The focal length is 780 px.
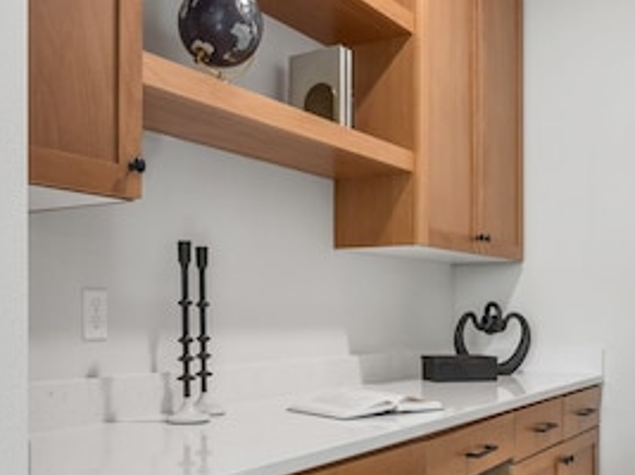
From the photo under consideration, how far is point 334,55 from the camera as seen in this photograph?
91.2 inches

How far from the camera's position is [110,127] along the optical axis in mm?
1412

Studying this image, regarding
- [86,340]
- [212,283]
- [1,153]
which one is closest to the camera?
[1,153]

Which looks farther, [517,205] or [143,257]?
[517,205]

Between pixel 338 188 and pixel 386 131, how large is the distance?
0.80ft

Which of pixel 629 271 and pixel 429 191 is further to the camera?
pixel 629 271

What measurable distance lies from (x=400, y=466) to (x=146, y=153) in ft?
3.10

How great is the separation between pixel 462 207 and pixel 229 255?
97cm

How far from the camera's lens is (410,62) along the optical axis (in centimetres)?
252

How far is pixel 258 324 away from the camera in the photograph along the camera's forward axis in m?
2.22

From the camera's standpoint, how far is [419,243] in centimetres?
247

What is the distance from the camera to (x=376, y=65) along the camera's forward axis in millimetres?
2592

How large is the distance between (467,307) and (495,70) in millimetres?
986

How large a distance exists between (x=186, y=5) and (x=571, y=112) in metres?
1.93

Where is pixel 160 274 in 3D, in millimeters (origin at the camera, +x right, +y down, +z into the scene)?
(-384, 96, 1929)

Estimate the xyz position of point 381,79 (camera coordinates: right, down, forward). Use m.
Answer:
(0.21, -0.49, 2.57)

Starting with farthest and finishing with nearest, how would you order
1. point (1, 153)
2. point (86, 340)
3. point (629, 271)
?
point (629, 271), point (86, 340), point (1, 153)

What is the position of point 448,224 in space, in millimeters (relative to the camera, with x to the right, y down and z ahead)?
(441, -36, 2639)

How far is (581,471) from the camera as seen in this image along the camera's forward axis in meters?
2.78

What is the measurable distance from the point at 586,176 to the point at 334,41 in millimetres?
1235

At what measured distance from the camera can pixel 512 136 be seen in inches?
126

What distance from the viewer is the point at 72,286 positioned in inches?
67.1
